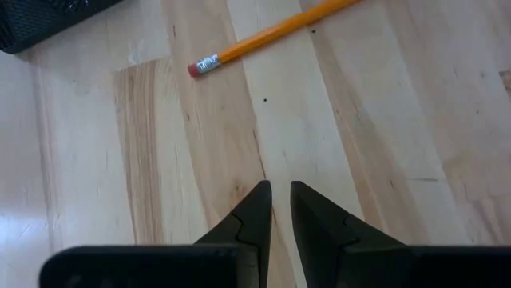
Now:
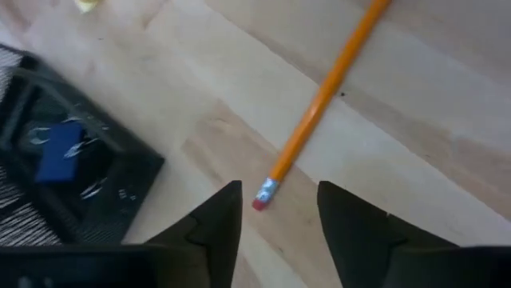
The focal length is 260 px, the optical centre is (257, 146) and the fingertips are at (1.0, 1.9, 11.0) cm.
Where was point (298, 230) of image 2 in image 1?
[211, 108]
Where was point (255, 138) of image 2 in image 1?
[227, 23]
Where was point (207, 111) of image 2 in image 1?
out of view
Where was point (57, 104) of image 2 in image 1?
out of view
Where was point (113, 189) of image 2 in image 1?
out of view
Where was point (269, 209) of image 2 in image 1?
[200, 80]
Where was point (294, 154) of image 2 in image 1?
[246, 48]
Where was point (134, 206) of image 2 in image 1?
[84, 9]
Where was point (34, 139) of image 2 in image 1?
out of view
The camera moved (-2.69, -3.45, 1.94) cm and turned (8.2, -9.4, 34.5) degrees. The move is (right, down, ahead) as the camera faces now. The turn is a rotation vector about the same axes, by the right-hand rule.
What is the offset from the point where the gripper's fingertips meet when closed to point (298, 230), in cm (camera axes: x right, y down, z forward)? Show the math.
Match in image 1: (211, 108)
Lens distortion: small
Without the rotation = (211, 108) rotated by (-8.2, 9.4, -34.5) degrees = (250, 163)
Disparity in y = 163 - 230 = -67 px
Pixels from centre = 163 - 146 = 17 px
Depth = (focal length × move down - pixels from centre × move ahead) / disparity = (260 × (-3.45) - 17 × 1.94) / (-67) = (-897 - 32.98) / (-67) = -929.98 / (-67) = 13.9 cm
Right of the camera = (x - centre x) × depth / focal length = (298 - 257) × 13.9 / 260 = 2.2 cm
Down from the camera = (y - centre y) × depth / focal length = (230 - 146) × 13.9 / 260 = 4.5 cm
From the fingertips = (right, down, depth) - fingertips = (2.2, 4.5, 13.9) - (1.0, 1.9, 11.0) = (1.2, 2.6, 2.9) cm
Would the fingertips close on that exact spot? no
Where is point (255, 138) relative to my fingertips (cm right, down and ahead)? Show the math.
Match in image 1: (227, 23)
Lens distortion: small
Without the rotation = (227, 23) rotated by (-8.2, 9.4, -34.5) degrees = (218, 90)
Disparity in y = 90 - 138 = -48 px
Pixels from centre = 90 - 146 = -56 px
Depth = (focal length × move down - pixels from centre × move ahead) / disparity = (260 × (-3.45) - (-56) × 1.94) / (-48) = (-897 - (-108.64)) / (-48) = -788.36 / (-48) = 16.4 cm
Right of the camera = (x - centre x) × depth / focal length = (255 - 257) × 16.4 / 260 = -0.1 cm
Down from the camera = (y - centre y) × depth / focal length = (138 - 146) × 16.4 / 260 = -0.5 cm
From the fingertips = (right, down, depth) - fingertips = (-0.1, -0.5, 16.4) - (1.0, 1.9, 11.0) = (-1.1, -2.4, 5.4) cm
Would the fingertips close on that exact spot? no
